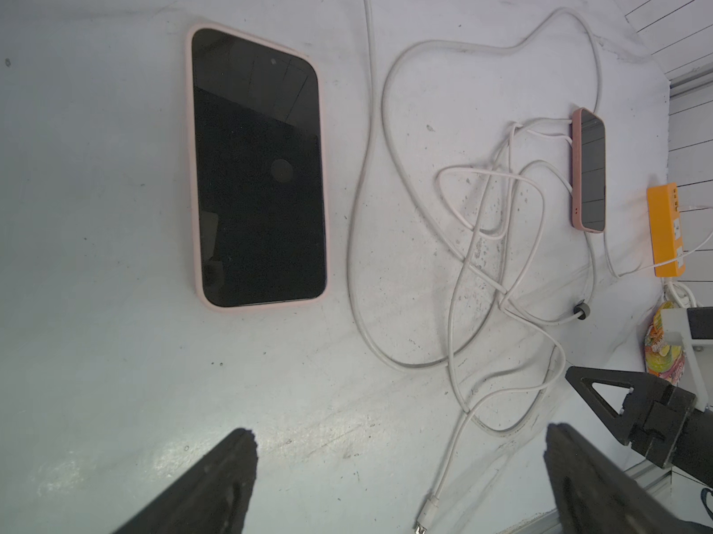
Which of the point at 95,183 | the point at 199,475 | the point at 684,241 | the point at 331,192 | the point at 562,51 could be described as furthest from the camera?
the point at 684,241

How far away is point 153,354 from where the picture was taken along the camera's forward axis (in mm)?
167

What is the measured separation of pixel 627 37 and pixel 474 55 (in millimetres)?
416

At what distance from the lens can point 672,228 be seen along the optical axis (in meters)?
0.467

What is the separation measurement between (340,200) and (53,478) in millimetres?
196

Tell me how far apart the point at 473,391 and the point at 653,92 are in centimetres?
66.8

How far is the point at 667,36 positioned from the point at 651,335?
50.7cm

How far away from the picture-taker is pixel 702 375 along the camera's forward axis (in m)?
0.233

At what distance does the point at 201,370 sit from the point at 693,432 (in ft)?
1.245

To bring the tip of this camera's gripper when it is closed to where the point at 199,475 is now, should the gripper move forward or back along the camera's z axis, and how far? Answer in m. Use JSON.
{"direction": "back", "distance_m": 0.019}

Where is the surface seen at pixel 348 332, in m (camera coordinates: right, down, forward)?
(-0.004, 0.045, 0.221)

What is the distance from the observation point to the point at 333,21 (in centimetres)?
21.6

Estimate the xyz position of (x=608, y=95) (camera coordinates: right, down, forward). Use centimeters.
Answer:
(38.3, -24.6, 41.7)

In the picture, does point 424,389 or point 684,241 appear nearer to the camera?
point 424,389

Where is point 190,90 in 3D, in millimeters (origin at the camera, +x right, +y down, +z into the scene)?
(-90, -91, 176)

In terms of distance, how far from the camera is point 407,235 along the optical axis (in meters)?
0.245

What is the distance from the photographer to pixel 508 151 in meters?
0.305

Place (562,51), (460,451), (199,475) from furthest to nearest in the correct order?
(562,51)
(460,451)
(199,475)

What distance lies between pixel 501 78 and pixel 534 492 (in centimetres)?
43.9

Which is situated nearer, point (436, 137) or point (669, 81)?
point (436, 137)

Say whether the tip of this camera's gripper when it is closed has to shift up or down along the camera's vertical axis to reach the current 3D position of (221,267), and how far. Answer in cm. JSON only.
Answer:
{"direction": "up", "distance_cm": 5.1}

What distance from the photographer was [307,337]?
0.207m

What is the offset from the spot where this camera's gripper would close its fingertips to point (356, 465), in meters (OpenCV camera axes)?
(-0.010, 0.088, 0.130)

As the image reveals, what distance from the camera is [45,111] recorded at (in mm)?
152

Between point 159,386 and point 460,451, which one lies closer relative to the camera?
point 159,386

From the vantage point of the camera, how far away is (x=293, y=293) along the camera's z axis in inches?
7.75

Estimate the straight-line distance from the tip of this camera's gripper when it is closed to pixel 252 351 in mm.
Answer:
121
